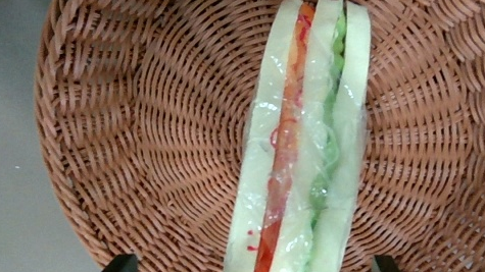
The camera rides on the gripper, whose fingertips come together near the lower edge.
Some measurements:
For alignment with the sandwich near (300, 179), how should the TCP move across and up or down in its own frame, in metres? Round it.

The sideways and vertical offset from the gripper's axis to the sandwich near (300, 179) is 0.02 metres right and 0.03 metres up.

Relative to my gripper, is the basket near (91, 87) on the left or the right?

From the hand's current position, the basket near (91, 87) is to the left.

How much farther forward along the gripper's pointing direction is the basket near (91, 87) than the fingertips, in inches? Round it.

Along the tool axis, the basket near (91, 87) sits beyond the tool tip by 4 inches.

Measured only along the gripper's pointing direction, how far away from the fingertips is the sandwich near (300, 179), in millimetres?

The approach-axis offset between the TCP and the sandwich near (300, 179) is 12 millimetres.

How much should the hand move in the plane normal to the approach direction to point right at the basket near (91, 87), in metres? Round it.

The sideways and vertical offset from the gripper's axis to the basket near (91, 87) is 0.11 metres left and 0.07 metres up.

